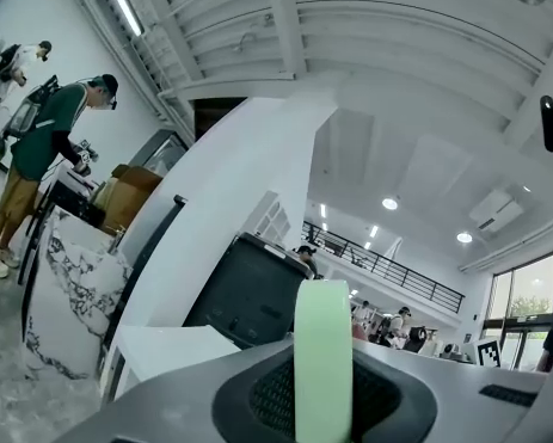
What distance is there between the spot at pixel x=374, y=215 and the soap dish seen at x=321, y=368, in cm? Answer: about 678.9cm
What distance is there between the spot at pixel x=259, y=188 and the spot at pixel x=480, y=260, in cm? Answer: about 681.2cm
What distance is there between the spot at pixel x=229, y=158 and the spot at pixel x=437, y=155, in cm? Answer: about 481.4cm
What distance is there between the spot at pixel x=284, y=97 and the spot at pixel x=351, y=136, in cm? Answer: about 350.3cm
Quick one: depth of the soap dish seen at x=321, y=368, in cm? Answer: about 6.7cm
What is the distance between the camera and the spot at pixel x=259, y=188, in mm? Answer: about 1094mm
